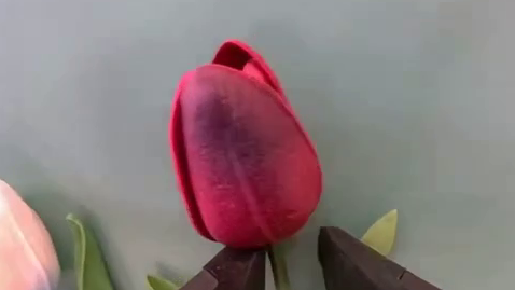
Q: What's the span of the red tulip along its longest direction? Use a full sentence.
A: Measured along its longest side, the red tulip is about 0.041 m.
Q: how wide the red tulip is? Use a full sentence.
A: The red tulip is roughly 0.029 m across.
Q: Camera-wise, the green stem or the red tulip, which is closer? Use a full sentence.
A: Between the green stem and the red tulip, the one more in the foreground is the red tulip.
